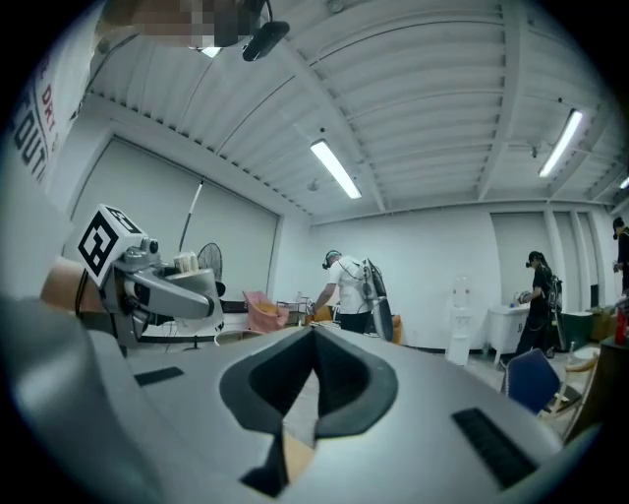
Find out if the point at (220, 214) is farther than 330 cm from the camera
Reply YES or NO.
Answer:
NO
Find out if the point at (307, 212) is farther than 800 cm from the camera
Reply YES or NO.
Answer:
NO
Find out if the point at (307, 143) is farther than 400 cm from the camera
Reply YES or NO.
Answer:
NO
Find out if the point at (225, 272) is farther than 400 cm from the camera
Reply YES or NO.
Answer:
NO
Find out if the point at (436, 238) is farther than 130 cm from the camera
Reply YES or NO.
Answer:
YES
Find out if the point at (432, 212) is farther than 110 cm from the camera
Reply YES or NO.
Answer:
YES
